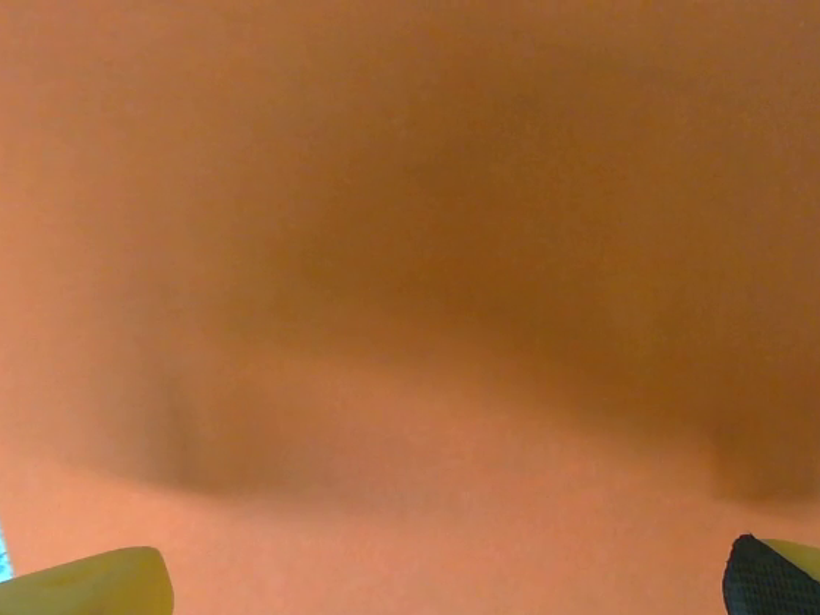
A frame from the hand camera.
Prompt: Where do I need to move, side to side and up and down, to be pointing at the orange sheet near (441, 293)? Report lengths in inches.
Response: Left by 0.1 inches, up by 1.6 inches.

Prompt: How far is it, along the gripper's heading, from the fingertips to the orange sheet near (441, 293)? Report lengths in inches.
Response: 0.9 inches.

